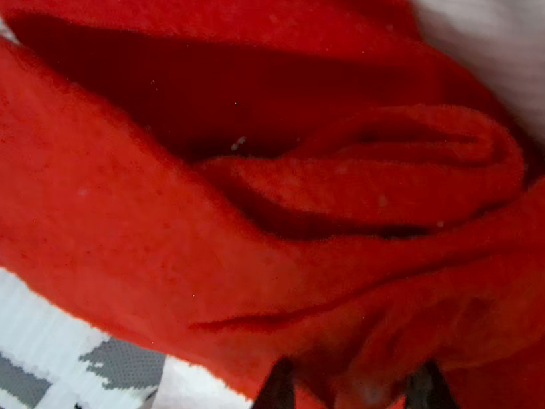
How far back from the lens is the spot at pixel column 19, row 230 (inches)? Maybe 4.9 inches.
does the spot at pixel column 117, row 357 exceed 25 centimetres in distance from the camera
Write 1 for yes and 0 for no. 0
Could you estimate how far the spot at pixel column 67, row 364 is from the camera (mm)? About 192 millimetres.
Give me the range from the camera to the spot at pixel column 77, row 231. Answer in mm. 108 millimetres from the camera.
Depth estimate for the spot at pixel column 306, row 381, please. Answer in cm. About 9.0 centimetres.
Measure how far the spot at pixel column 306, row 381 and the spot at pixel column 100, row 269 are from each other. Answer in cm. My estimate is 5.1 centimetres.
